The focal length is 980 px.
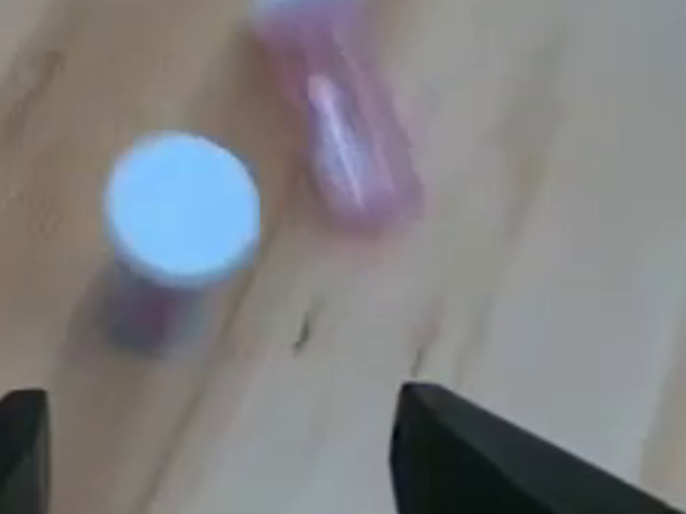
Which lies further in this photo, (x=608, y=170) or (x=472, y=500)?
(x=608, y=170)

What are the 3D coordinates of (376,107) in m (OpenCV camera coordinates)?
(0.007, -0.037, 0.249)

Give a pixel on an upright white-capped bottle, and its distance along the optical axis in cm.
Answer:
(179, 216), 16.6 cm

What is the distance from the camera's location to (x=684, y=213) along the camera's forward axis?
0.267 m

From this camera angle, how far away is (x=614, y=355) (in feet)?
0.812

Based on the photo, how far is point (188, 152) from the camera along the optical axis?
171 millimetres

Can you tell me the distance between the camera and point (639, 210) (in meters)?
0.264

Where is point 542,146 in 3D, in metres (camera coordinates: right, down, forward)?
(0.048, -0.028, 0.264)

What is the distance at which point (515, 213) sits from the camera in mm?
255

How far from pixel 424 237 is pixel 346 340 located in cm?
3.4

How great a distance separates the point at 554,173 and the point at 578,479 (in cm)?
18.3

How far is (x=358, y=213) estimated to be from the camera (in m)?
0.235

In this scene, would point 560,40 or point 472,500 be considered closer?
point 472,500

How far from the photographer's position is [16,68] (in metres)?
0.234

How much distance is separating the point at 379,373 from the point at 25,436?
14.8 cm

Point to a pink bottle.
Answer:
[339,122]

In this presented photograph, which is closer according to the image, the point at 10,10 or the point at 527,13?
the point at 10,10

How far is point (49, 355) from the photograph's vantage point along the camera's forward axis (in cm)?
21.1

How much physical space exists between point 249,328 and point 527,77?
103 millimetres
